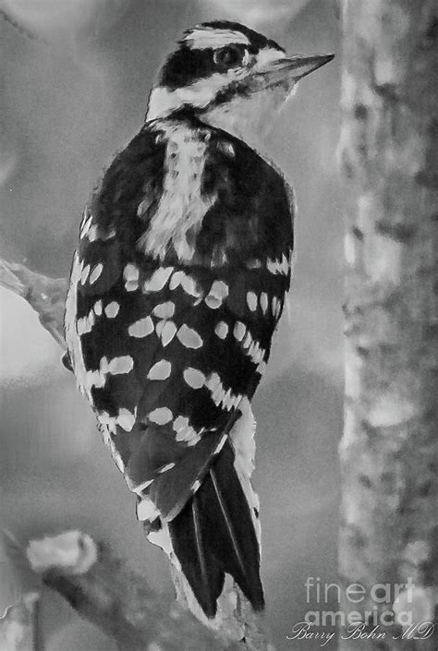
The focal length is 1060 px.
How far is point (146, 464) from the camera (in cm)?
28.3
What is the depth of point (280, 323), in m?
0.288
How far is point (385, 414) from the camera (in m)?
0.285
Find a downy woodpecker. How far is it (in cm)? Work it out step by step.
Location: (190, 298)
Endpoints: (195, 603), (204, 26)
Size in the image = sqrt((204 - 195)**2 + (603 - 26)**2) = 577 px
Real size ~ 15.5 cm
Distance = focal length * real size / size in the image = 1060 * 15.5 / 577 = 28.5 cm
